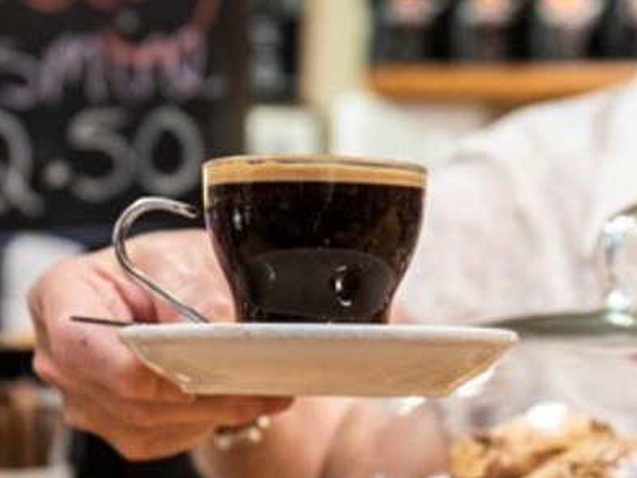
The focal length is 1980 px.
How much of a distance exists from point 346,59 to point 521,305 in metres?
2.56

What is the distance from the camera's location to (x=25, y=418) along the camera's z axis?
2.12m

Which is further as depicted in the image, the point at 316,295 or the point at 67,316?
the point at 67,316

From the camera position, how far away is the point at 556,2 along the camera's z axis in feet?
13.1

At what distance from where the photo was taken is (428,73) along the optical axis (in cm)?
404

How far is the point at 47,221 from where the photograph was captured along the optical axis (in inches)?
122

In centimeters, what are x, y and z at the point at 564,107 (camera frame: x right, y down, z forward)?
(25, -13, 201)

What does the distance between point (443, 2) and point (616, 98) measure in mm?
2115

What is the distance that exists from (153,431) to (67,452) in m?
1.32

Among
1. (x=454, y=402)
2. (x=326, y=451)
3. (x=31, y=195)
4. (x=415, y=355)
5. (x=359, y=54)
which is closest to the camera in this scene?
(x=415, y=355)

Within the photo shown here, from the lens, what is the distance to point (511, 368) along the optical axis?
1162 mm

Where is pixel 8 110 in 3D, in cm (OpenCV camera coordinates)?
(-49, -20, 313)

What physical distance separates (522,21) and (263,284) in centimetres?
323

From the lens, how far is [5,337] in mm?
2900

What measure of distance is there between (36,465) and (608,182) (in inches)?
27.7

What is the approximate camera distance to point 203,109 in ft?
10.0

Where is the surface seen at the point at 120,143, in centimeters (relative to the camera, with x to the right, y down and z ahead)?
(-31, -15, 309)

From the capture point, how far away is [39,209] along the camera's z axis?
311cm

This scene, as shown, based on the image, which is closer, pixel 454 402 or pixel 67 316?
pixel 67 316

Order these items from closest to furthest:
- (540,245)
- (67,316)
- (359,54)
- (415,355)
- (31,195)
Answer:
(415,355), (67,316), (540,245), (31,195), (359,54)

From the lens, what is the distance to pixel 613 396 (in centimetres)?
112

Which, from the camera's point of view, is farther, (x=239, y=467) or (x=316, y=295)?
(x=239, y=467)

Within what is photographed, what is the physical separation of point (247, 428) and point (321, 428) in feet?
0.76
